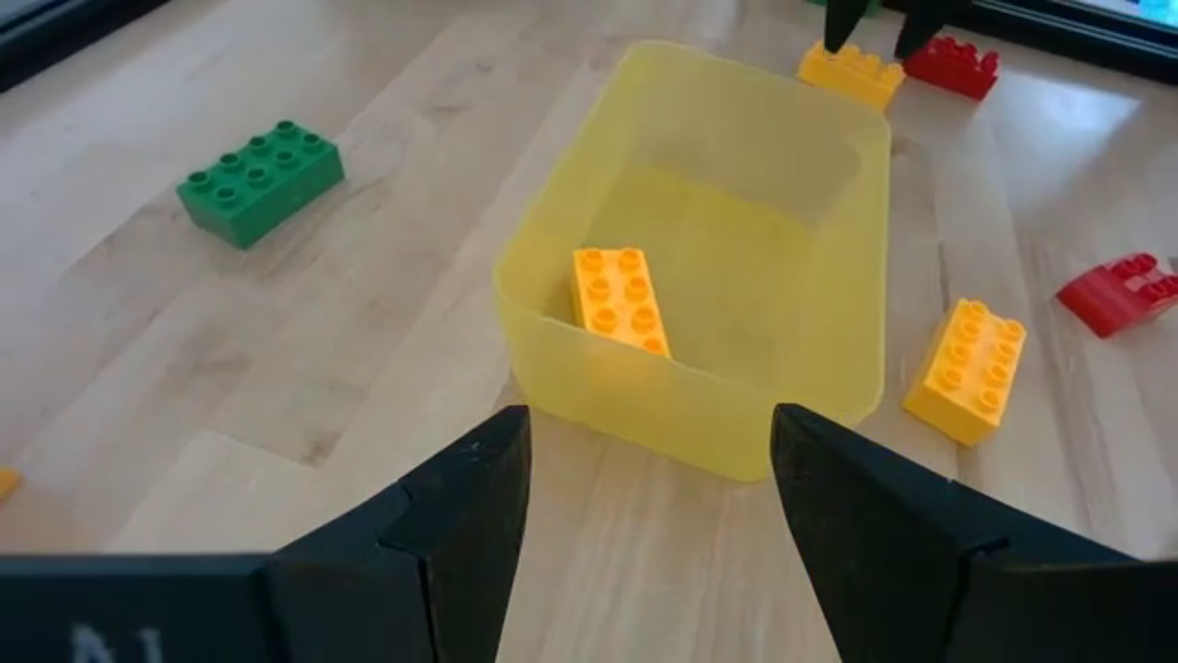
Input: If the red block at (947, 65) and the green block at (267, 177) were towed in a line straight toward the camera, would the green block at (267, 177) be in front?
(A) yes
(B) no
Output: A
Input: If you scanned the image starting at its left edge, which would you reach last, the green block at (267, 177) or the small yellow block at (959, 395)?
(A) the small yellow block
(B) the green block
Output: A
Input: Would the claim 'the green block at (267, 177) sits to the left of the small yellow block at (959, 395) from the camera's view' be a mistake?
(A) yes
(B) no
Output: B
